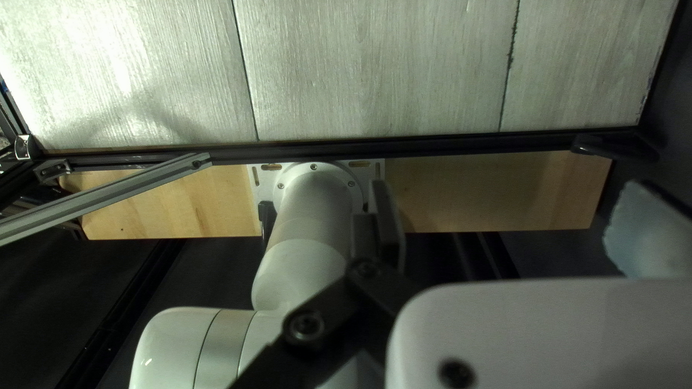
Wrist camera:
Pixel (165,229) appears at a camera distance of 601 millimetres.
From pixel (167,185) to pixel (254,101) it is 193 millimetres.
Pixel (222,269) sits 900 millimetres from the camera.
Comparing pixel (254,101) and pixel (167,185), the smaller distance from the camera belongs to pixel (254,101).
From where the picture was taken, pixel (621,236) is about 143 millimetres away.
